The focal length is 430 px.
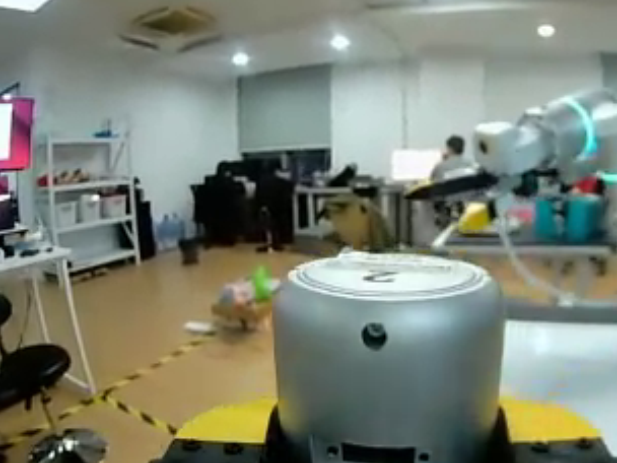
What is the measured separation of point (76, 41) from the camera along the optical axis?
13.390ft

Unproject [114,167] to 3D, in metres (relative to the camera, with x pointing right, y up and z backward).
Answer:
(-2.417, 0.744, -4.888)

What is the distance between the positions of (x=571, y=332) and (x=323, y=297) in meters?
0.72

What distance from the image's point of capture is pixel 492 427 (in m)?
0.08

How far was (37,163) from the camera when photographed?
4042mm

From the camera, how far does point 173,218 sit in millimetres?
5517

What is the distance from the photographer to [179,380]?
6.966 ft

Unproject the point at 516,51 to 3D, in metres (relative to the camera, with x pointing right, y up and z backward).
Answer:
(2.364, 2.132, -4.296)

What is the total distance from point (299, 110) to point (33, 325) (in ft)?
13.55

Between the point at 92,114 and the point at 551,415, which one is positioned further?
the point at 92,114

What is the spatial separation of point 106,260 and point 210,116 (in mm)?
2525

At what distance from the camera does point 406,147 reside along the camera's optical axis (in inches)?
197.89

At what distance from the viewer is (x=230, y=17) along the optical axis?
156.29 inches

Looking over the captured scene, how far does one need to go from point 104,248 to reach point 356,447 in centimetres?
521.7

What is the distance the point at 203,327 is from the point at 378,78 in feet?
12.24

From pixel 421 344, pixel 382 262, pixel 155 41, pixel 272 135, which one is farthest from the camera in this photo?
pixel 272 135

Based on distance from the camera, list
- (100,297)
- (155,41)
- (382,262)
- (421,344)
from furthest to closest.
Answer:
(155,41) → (100,297) → (382,262) → (421,344)

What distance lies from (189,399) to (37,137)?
3.67m

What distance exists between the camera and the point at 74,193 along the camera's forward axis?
4.32m

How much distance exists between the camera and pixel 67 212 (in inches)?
160.42

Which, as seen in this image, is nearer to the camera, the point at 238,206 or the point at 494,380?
the point at 494,380

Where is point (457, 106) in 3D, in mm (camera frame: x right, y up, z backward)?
(1722, 1481, -4696)

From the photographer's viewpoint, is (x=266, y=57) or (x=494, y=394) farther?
(x=266, y=57)
